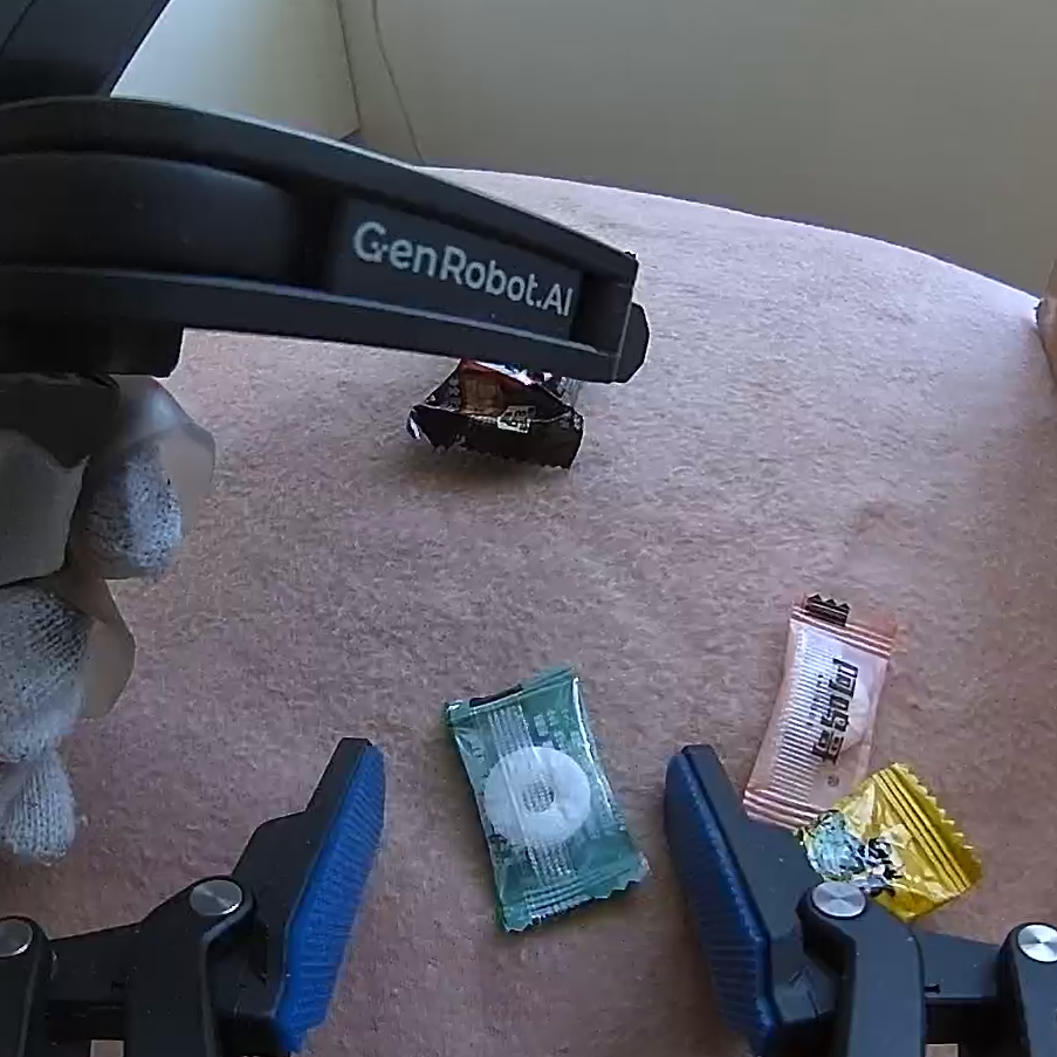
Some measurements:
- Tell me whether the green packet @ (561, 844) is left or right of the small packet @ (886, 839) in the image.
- Left.
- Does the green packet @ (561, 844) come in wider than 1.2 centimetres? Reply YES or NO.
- YES.
